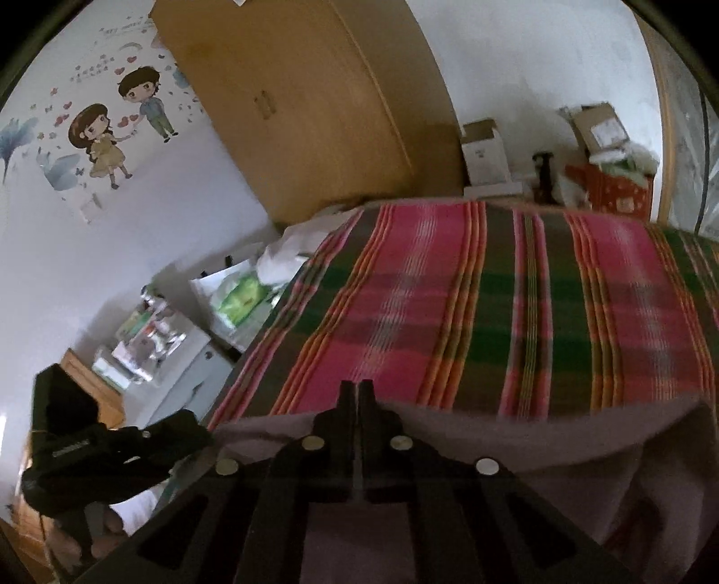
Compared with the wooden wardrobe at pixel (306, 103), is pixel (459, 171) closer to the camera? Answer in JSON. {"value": false}
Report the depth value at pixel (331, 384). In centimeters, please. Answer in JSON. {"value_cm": 25.9}
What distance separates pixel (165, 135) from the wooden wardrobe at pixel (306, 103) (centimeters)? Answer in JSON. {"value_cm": 68.8}
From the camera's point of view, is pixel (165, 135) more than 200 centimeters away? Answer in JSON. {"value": false}
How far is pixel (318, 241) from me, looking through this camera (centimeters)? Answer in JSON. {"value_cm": 61.4}
